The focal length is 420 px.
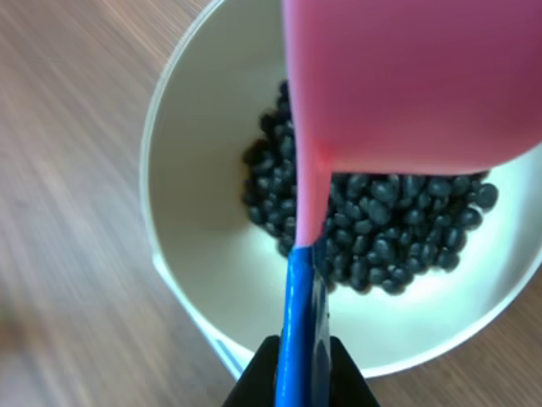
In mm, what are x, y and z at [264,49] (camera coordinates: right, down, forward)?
(-3, -77, 208)

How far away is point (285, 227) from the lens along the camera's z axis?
8.59 inches

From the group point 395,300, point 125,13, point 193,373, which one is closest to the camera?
point 395,300

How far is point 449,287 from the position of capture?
0.173 metres

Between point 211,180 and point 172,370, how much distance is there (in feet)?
0.520

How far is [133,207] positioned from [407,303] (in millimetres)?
232

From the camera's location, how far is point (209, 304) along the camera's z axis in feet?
0.580

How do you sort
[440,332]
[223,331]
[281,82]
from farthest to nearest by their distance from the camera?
[281,82] → [223,331] → [440,332]

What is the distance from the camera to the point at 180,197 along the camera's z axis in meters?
0.203

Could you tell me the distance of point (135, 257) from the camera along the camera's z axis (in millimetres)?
328

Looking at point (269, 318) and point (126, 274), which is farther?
point (126, 274)

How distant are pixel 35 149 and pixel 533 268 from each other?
0.420 metres

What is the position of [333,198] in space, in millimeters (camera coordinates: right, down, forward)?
(30, -2, 198)

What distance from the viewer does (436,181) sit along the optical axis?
17.7 cm

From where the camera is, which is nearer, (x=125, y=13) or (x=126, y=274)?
(x=126, y=274)

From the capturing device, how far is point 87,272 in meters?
0.351

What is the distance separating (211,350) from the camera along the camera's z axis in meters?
0.285

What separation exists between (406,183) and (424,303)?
2.10 inches

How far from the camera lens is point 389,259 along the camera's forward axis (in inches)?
7.46

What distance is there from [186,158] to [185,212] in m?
0.027

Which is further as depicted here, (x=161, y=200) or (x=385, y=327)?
(x=161, y=200)

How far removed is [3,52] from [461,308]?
1.635 ft

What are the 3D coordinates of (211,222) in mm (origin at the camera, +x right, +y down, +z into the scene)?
(-30, 10, 212)
